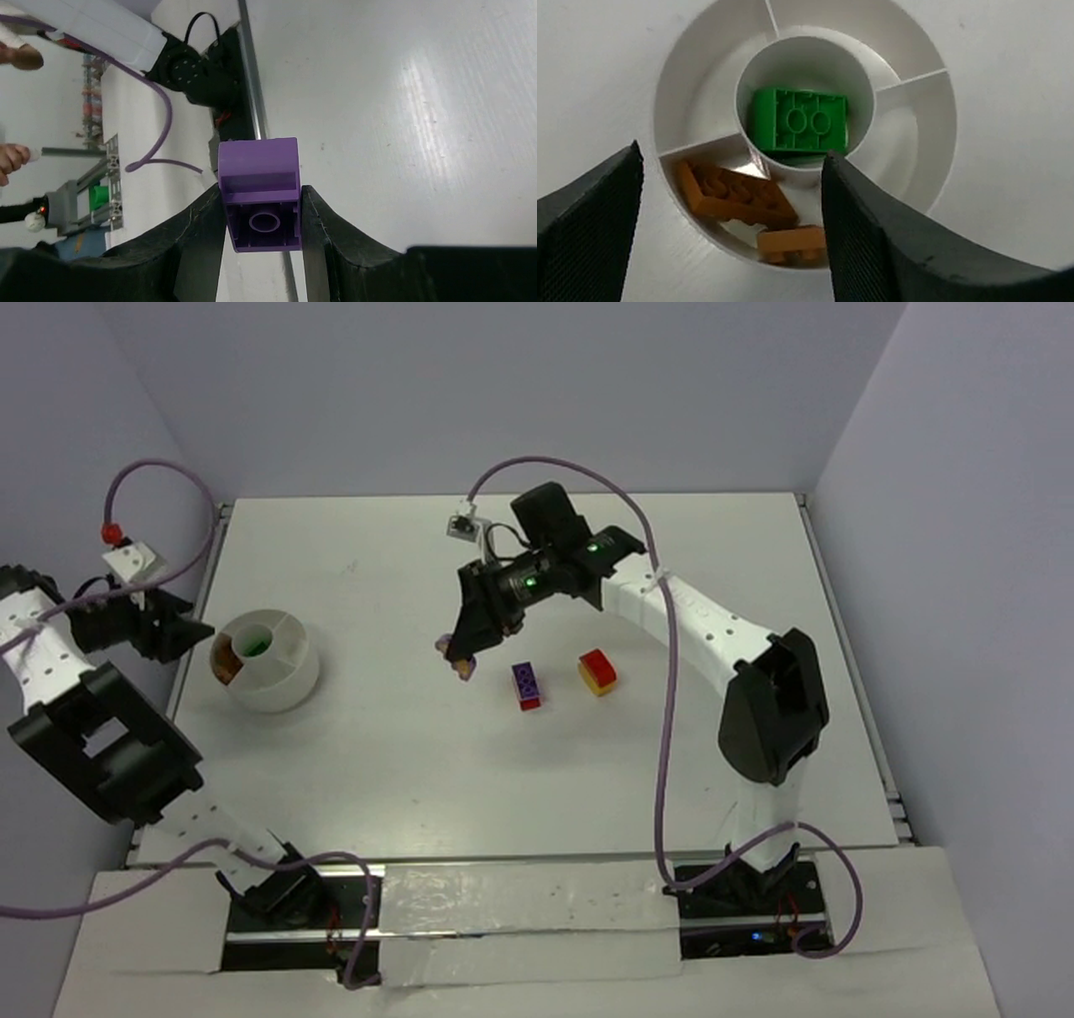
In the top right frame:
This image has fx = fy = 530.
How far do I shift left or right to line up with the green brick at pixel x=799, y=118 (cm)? Close to 3.1cm to the right.
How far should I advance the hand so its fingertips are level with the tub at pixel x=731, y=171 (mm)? Approximately 61mm.
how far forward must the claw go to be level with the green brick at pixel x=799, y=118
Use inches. 3.4in from the fingertips.
